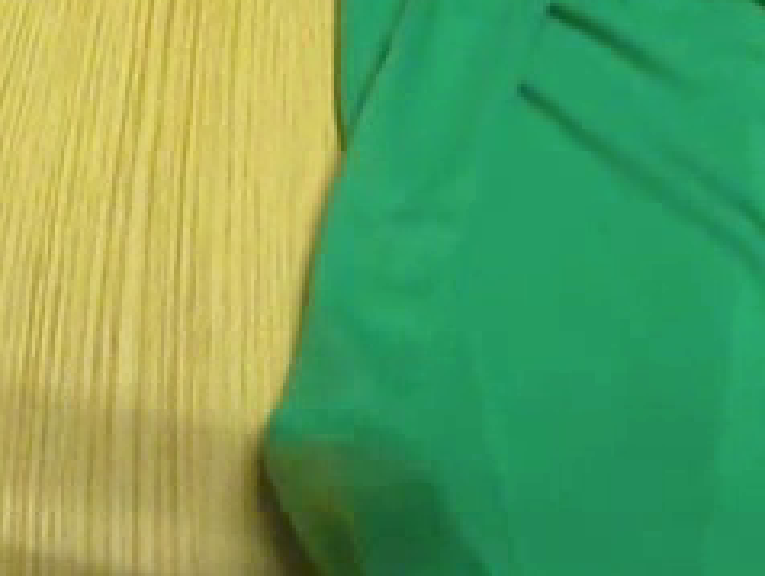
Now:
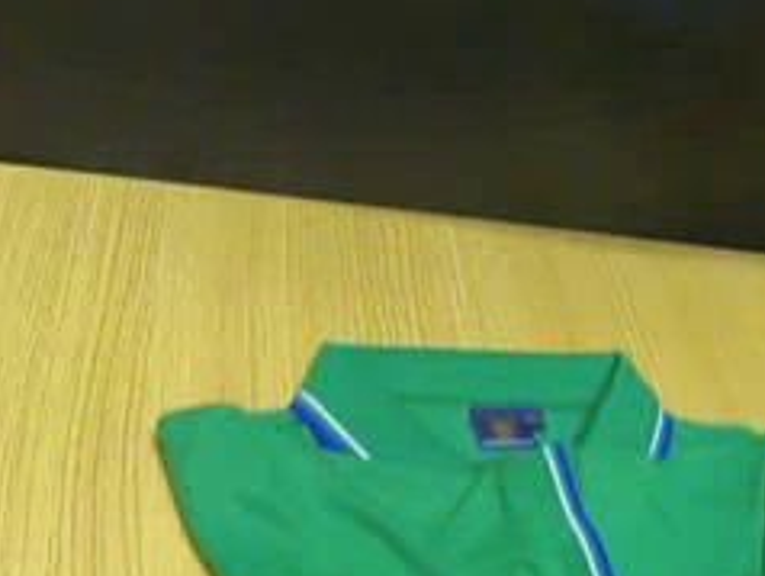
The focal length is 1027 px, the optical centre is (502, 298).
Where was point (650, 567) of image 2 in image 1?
out of view
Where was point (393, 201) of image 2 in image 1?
out of view
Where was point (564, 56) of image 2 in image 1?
out of view
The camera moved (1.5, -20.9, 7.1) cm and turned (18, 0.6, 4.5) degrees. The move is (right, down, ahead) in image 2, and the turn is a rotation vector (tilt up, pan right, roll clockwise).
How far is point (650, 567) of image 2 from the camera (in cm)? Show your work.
Same point in image 1: out of view, so can't triangulate
Depth by eye ≈ 39.0 cm
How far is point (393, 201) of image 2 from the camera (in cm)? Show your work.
Same point in image 1: out of view, so can't triangulate
Depth by eye ≈ 52.0 cm
